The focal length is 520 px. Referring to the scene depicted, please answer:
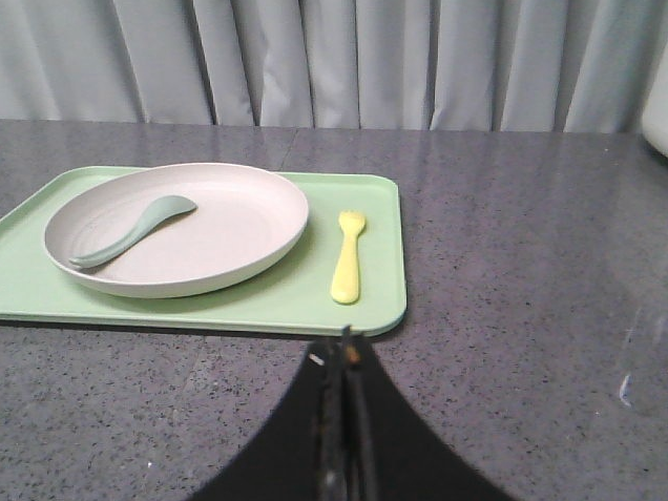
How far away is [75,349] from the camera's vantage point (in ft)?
1.164

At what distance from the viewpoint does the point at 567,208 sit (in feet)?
1.746

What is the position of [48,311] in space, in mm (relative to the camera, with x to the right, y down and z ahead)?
(-211, 45, 386)

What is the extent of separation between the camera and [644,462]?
0.281 m

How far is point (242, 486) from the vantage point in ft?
0.212

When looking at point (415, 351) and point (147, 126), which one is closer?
point (415, 351)

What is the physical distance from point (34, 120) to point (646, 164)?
85.7 cm

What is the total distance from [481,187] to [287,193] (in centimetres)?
22.1

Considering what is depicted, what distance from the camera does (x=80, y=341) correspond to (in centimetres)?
36.1

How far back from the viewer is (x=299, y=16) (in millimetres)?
697

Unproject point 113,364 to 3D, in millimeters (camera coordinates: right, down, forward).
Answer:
(-144, 75, 342)

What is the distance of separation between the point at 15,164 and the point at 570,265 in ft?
2.075

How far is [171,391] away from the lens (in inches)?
12.69

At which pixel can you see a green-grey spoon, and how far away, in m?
(134, 230), 0.469 m

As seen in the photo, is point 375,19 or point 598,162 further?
point 375,19

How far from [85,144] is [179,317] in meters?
0.448

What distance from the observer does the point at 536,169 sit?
24.36 inches

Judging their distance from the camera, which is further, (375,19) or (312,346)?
(375,19)
